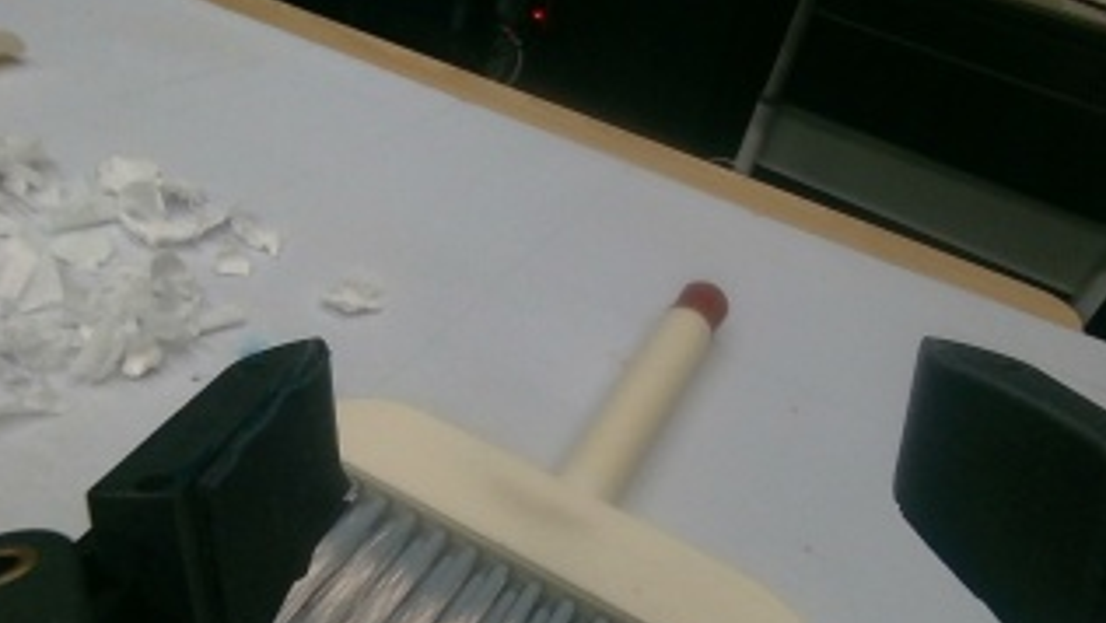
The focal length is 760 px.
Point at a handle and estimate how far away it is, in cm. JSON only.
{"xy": [607, 453], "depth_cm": 25.6}
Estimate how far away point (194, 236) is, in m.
0.314
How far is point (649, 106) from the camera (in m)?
1.874
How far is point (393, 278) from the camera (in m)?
0.319
